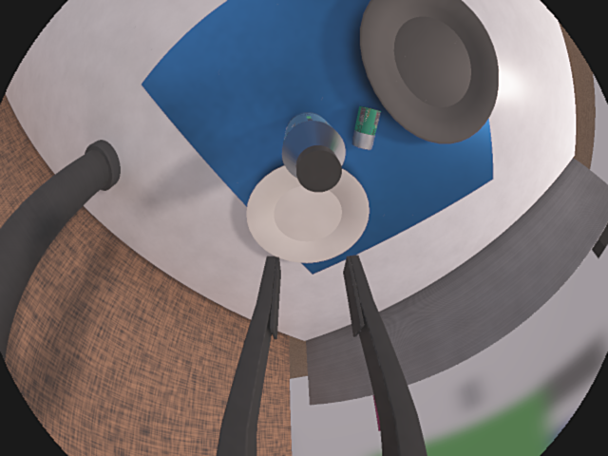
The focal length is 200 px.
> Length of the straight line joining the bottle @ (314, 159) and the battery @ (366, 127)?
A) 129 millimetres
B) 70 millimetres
A
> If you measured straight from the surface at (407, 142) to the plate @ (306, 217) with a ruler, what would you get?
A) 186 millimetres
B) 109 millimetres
A
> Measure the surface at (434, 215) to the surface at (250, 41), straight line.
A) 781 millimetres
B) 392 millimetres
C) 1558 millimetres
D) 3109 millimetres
B
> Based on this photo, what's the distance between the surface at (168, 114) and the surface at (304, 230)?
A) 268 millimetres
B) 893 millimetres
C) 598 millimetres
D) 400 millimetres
A
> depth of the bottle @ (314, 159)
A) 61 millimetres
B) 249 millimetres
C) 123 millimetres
C
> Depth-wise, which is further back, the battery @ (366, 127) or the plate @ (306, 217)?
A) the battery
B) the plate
B
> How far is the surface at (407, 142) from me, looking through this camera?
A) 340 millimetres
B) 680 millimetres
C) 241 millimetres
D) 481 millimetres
C
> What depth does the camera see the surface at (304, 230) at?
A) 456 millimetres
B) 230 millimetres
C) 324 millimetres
C
